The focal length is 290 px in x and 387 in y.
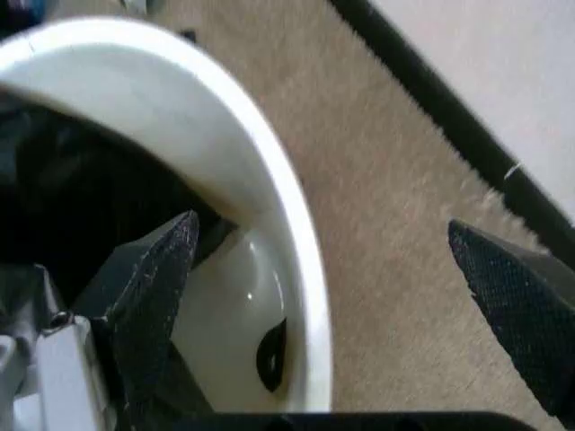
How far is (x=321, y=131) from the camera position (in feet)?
1.42

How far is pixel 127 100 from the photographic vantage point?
0.19 meters

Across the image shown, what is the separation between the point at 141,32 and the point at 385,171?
342mm

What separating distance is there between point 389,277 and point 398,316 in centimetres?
4.0

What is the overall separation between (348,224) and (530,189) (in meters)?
0.22

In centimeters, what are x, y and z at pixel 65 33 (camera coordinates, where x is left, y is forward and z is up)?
(12.1, 15.9, 7.5)

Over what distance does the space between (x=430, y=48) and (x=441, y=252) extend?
20.0cm

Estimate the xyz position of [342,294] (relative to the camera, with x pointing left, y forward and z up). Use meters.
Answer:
(-0.077, 0.393, -0.079)

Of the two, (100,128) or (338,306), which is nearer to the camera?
(100,128)

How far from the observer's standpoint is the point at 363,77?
0.44 meters

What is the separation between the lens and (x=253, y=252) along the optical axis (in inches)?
15.82

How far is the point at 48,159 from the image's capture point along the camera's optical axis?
0.19m

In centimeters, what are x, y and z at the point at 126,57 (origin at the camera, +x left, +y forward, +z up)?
(9.2, 16.8, 6.9)

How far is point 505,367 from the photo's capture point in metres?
0.37

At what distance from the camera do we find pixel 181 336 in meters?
0.39

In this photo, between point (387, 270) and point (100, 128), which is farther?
point (387, 270)

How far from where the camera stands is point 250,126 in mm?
139

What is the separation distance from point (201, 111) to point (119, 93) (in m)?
0.06

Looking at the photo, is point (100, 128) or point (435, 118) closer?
point (100, 128)

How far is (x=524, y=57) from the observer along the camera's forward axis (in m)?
0.28

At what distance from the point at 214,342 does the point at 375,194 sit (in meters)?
0.27
